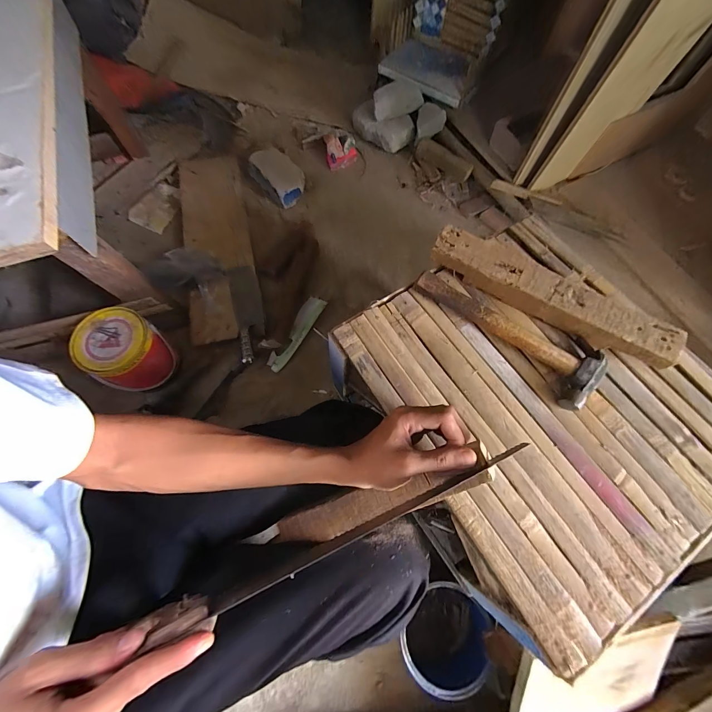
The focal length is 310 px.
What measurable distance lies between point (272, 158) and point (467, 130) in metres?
0.630

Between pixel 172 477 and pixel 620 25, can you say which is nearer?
pixel 172 477

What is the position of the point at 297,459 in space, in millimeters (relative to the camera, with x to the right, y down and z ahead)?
(-57, 101, 302)

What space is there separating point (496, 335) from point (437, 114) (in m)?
0.909

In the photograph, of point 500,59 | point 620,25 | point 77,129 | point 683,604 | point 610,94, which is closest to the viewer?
point 683,604

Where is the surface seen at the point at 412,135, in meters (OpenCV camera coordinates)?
(0.180, -0.701, 0.989)

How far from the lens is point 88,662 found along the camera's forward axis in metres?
0.208

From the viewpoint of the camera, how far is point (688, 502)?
0.336 m

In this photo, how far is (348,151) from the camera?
98.6cm

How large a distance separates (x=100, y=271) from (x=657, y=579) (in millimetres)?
911

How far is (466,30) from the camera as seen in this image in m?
0.915

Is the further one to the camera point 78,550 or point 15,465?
point 78,550

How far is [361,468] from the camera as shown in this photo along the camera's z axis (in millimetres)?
295

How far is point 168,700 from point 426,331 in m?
0.445

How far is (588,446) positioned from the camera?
356 millimetres

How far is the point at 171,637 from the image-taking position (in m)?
0.224

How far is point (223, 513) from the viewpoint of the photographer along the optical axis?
1.184 feet

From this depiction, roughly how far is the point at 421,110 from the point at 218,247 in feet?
2.417

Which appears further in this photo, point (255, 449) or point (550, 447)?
point (550, 447)

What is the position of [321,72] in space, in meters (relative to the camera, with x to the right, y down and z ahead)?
(-0.126, -1.038, 1.140)

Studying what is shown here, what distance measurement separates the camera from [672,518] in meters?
0.332

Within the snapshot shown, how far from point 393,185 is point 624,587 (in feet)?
3.451

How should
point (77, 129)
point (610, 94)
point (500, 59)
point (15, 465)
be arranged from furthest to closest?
point (500, 59) → point (77, 129) → point (610, 94) → point (15, 465)
